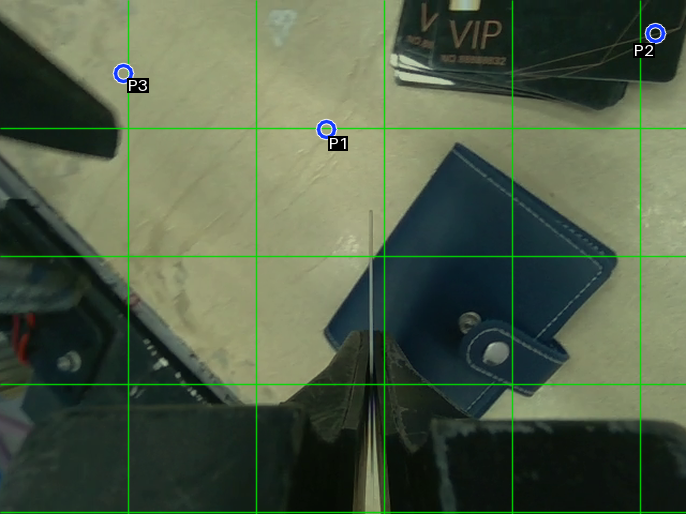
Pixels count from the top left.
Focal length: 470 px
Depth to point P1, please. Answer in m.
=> 0.220
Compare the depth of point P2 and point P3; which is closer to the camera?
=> point P2
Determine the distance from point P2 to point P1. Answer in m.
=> 0.134
